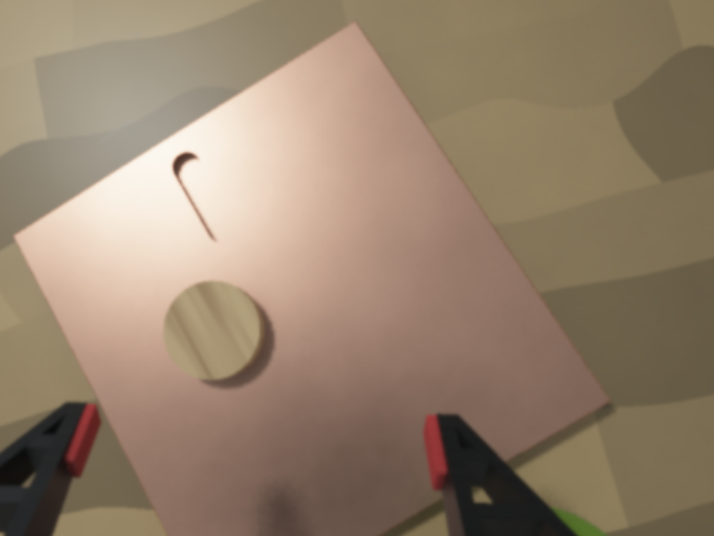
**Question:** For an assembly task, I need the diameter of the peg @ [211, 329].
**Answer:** approx. 3.2 cm

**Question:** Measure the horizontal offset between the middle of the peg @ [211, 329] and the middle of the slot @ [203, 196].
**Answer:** approx. 4.6 cm

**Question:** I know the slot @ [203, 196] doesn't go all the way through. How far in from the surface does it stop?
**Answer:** approx. 0.5 cm

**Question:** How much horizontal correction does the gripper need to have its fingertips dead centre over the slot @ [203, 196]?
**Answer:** approx. 7.4 cm

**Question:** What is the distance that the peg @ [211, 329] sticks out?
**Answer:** approx. 0.8 cm

